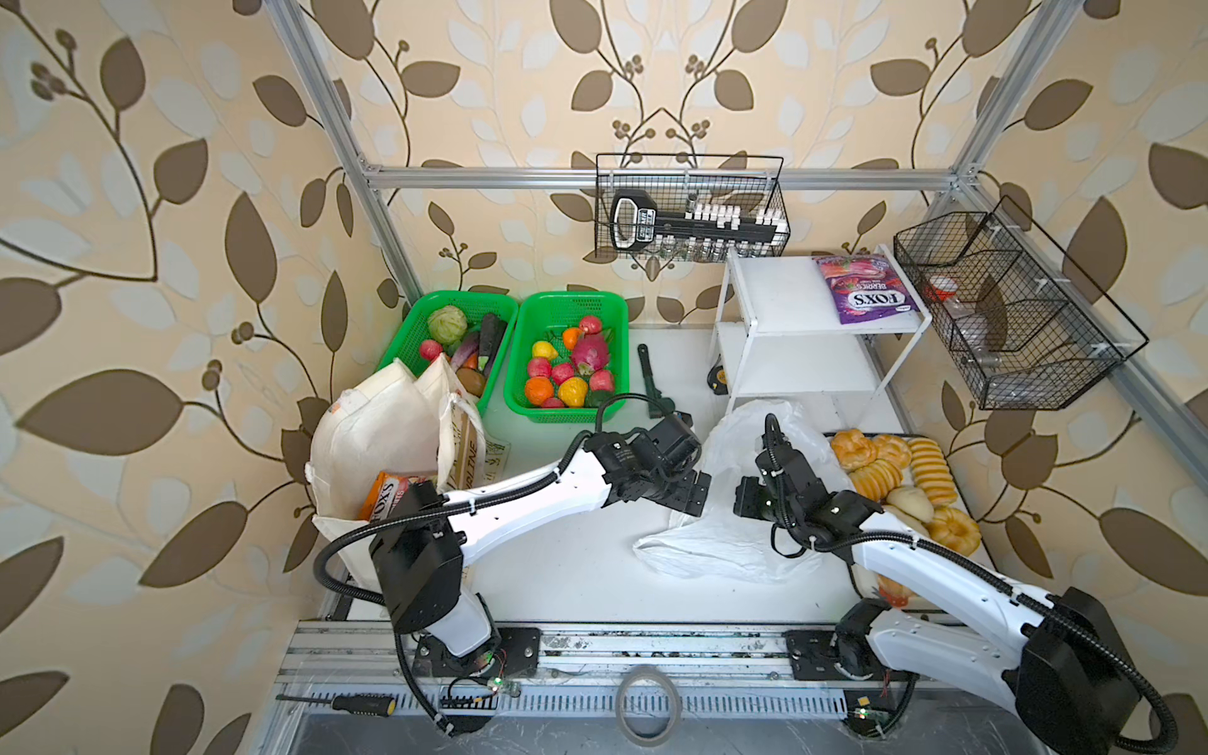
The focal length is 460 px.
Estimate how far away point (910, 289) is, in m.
0.793
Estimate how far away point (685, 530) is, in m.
0.847
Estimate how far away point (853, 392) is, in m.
0.901
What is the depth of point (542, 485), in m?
0.492
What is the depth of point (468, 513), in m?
0.451
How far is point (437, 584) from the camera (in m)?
0.419
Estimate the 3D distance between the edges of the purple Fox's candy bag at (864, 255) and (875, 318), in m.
0.139
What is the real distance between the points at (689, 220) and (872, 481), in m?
0.607
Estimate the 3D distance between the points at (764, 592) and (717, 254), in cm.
62.3
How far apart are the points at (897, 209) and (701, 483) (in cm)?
76.1
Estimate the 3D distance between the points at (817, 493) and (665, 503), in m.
0.216
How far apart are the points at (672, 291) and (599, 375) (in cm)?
30.3
